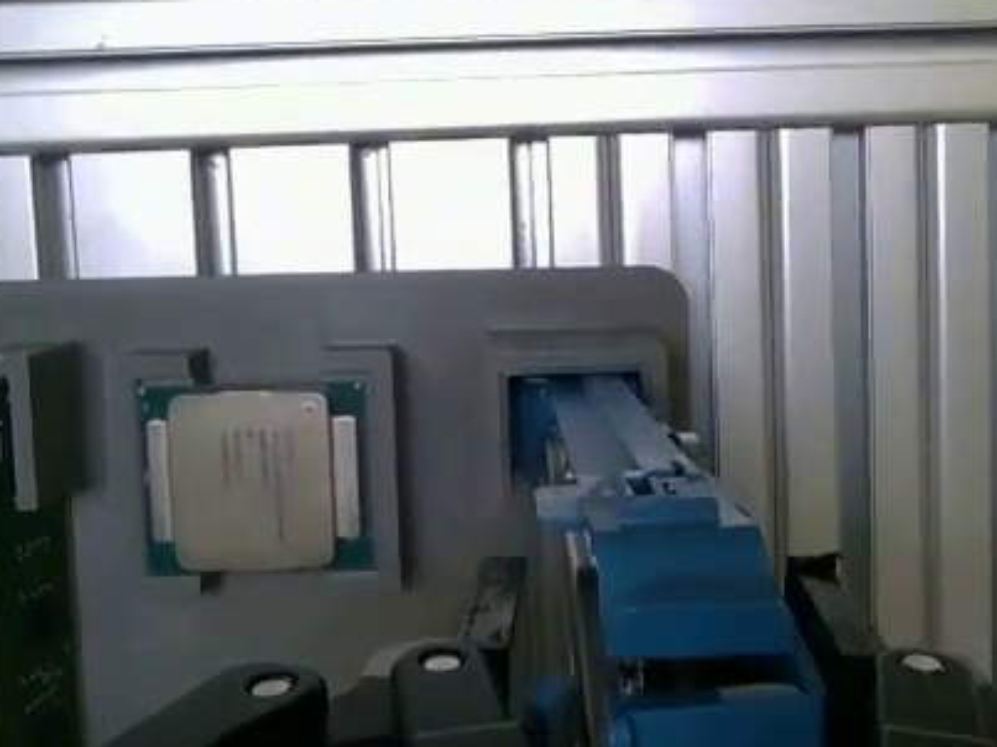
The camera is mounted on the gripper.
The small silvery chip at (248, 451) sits 0.222m from the camera.
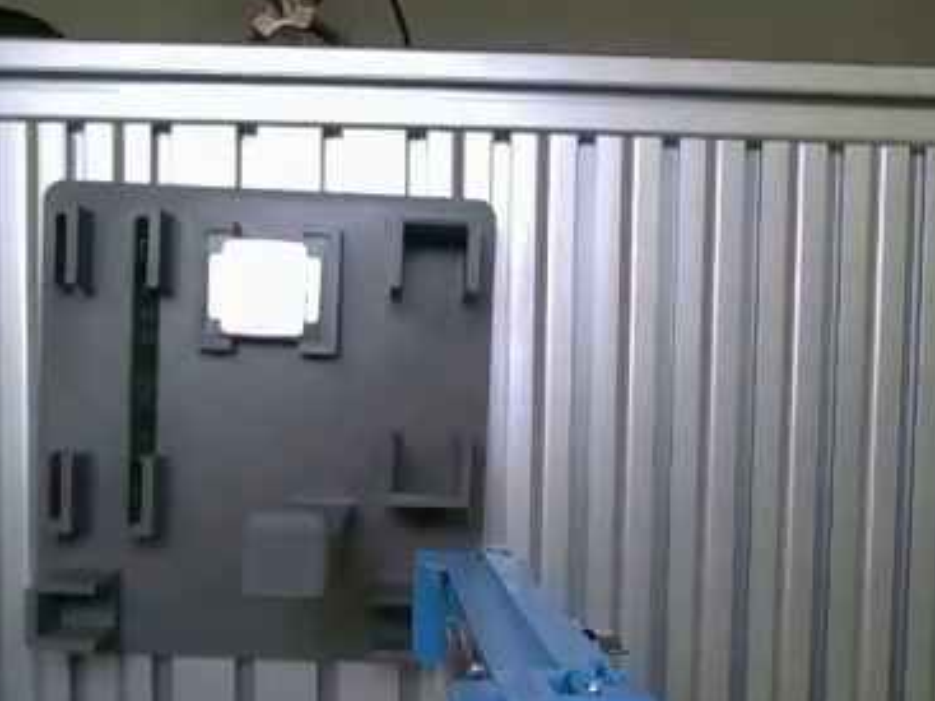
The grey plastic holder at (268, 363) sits 0.460m from the camera.
